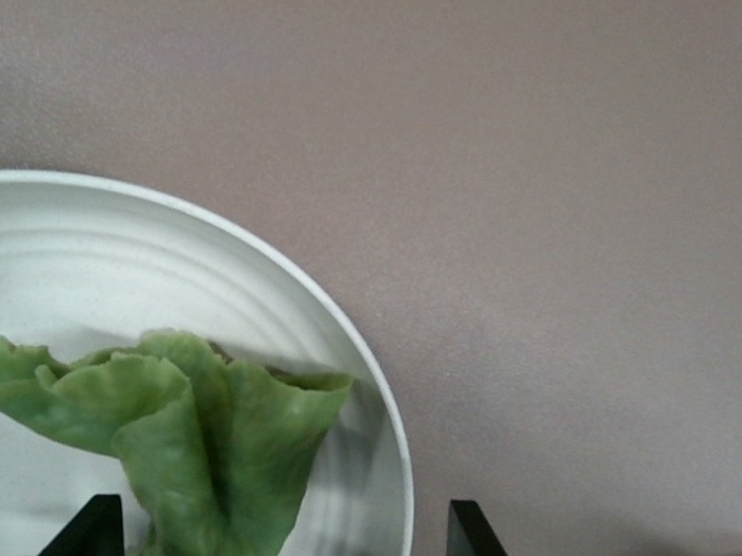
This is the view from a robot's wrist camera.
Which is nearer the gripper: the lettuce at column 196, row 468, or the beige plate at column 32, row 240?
the lettuce
